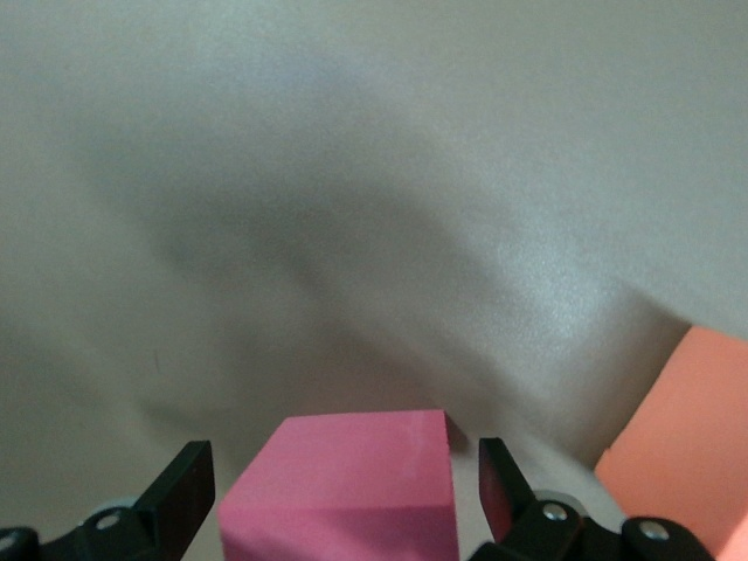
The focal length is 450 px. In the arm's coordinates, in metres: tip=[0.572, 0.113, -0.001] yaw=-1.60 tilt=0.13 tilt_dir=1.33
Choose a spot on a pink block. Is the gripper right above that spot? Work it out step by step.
Pink block: at (348, 485)
Going straight down, the gripper lands at: (347, 446)
Error right in the image ~ 0.010 m
Error up in the image ~ 0.011 m (measured in the arm's xy plane; from this camera angle, the point appears below the landing spot)
Image right, in the arm's axes = (cos(yaw), sin(yaw)) = (cos(-1.60), sin(-1.60)) = (-0.029, -1.000)
Image up, in the arm's axes = (-sin(yaw), cos(yaw)) = (1.000, -0.029)
Move = error right * image right + error up * image up = 0.010 * (-0.029, -1.000) + 0.011 * (1.000, -0.029) = (0.011, -0.010) m
Goal = tip + move = (0.572, 0.113) + (0.011, -0.010) = (0.583, 0.103) m
Length of the move = sqrt(0.011**2 + (-0.010)**2) = 0.015 m
Lined up (within 0.02 m)? 0.015 < 0.02, so yes
